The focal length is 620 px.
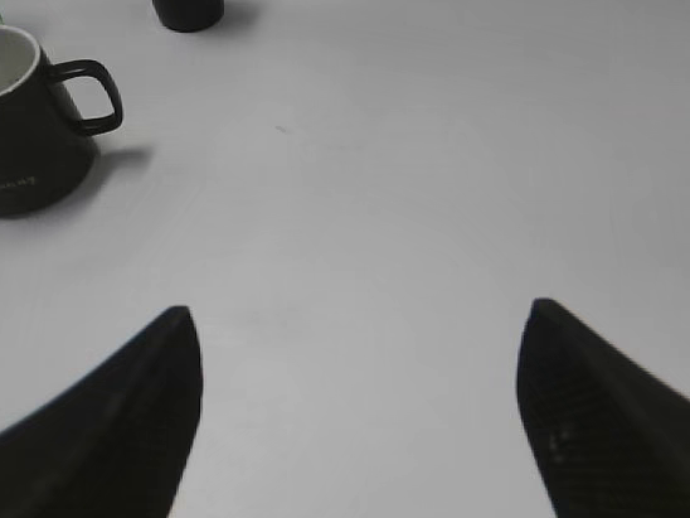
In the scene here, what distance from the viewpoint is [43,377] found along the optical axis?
1.114 feet

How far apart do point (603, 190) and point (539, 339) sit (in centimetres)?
33.6

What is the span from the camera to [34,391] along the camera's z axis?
33.5 centimetres

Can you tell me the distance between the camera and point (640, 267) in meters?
0.372

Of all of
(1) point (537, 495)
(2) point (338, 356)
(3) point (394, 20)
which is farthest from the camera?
(3) point (394, 20)

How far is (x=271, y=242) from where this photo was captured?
0.388 metres

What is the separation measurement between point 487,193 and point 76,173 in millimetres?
270

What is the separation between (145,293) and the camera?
0.369 m

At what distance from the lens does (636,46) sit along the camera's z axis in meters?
0.501

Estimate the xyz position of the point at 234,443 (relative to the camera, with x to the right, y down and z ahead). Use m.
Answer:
(-0.055, 0.091, 0.318)

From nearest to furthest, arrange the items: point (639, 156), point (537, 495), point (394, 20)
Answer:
point (537, 495)
point (639, 156)
point (394, 20)

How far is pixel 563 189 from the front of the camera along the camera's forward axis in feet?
1.347

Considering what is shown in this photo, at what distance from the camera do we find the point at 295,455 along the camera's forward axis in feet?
1.028

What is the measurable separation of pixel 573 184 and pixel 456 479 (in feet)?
0.707

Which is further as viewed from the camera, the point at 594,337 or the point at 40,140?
the point at 40,140

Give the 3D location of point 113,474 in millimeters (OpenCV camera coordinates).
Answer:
(-30, 28, 84)

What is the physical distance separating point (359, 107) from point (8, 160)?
23.3 cm

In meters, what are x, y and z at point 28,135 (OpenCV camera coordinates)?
(-0.182, -0.071, 0.363)

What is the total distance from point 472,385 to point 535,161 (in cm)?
17.7

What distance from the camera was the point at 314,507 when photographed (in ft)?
0.984

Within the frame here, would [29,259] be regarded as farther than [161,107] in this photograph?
No

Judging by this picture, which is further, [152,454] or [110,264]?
[110,264]

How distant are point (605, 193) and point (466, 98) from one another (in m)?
0.127
